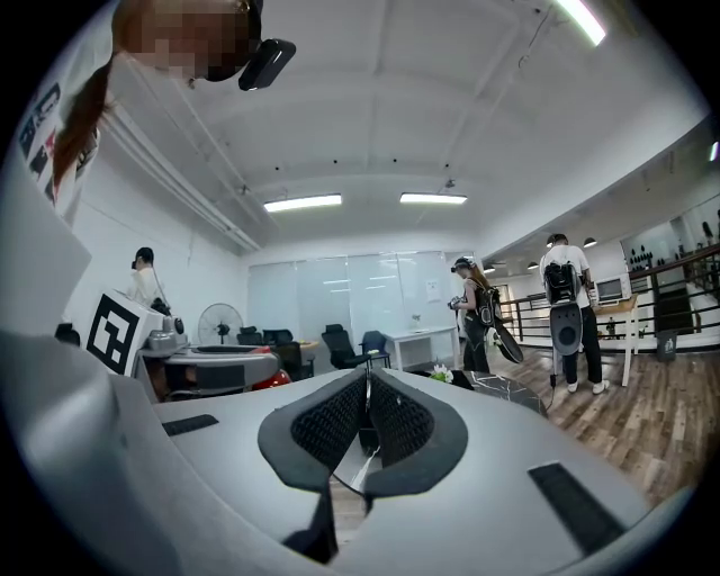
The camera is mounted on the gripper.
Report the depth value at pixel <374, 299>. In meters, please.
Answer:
It's 3.4 meters away.
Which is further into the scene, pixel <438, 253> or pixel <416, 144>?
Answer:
Pixel <438, 253> is the farther one.
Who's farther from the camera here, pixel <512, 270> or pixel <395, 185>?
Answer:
That's pixel <512, 270>.
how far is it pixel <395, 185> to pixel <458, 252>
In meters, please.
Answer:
I'd say 2.1 meters.
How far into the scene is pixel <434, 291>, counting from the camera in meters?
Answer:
3.5 meters.
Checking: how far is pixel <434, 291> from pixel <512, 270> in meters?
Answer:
~3.5 meters
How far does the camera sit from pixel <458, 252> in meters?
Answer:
The camera is 3.7 meters from pixel <458, 252>.
